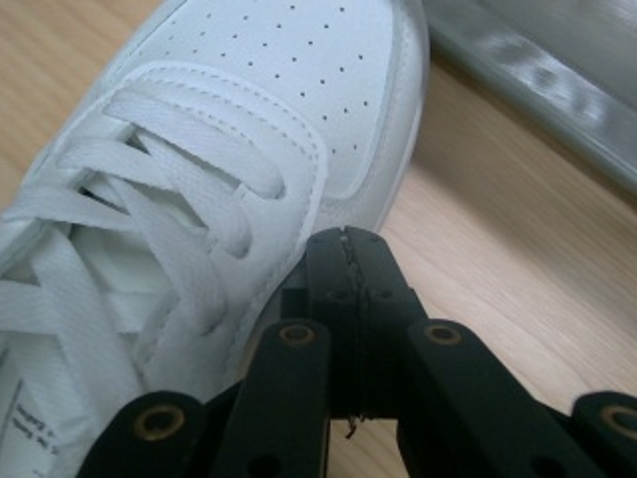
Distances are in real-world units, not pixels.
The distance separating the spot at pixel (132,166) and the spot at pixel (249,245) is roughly 2.9 cm.
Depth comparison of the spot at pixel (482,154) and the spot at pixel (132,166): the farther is the spot at pixel (482,154).
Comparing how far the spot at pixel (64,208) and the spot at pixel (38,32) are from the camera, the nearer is the spot at pixel (64,208).
